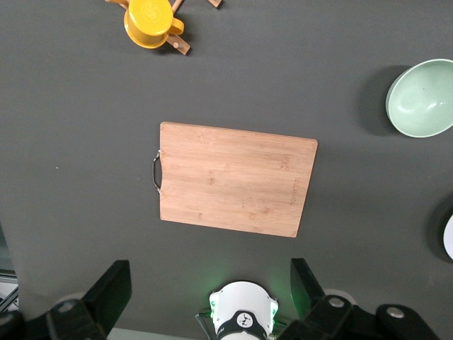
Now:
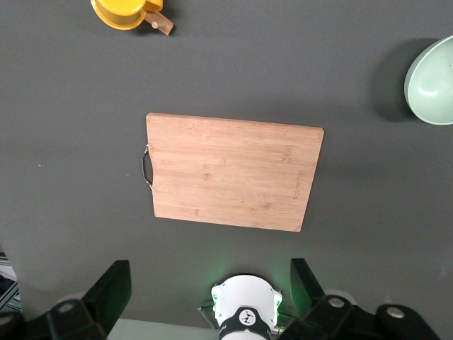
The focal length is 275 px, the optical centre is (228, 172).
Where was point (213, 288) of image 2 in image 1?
[211, 295]
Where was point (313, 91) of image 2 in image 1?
[308, 106]
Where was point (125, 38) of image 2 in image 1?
[148, 56]
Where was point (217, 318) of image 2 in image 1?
[215, 323]
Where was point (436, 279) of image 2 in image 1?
[424, 289]
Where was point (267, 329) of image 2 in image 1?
[263, 333]
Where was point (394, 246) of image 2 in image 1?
[384, 254]
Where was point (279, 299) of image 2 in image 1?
[275, 308]
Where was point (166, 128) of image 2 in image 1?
[177, 135]
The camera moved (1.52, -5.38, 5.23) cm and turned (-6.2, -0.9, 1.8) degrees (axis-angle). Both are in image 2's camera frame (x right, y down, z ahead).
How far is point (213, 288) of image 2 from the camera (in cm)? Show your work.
Same point in image 1: (211, 295)
Lens distortion: small
Corrected for the turn = (211, 295) rotated by (6.2, 0.9, -1.8) degrees = (219, 261)
Disparity in y = 261 - 288 = -27 px
Pixels from centre = 261 - 172 = 89 px
Depth = (focal length × move down - pixels from centre × move ahead) / disparity = (275 × (-5.38) - 89 × 5.23) / (-27) = (-1479.5 - 465.47) / (-27) = -1944.97 / (-27) = 72.0 cm
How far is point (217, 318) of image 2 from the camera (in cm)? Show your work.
Same point in image 1: (215, 323)
Lens distortion: small
Corrected for the turn = (215, 323) rotated by (6.2, 0.9, -1.8) degrees = (224, 286)
Disparity in y = 286 - 318 = -32 px
Pixels from centre = 286 - 172 = 114 px
Depth = (focal length × move down - pixels from centre × move ahead) / disparity = (275 × (-5.38) - 114 × 5.23) / (-32) = (-1479.5 - 596.22) / (-32) = -2075.72 / (-32) = 64.9 cm
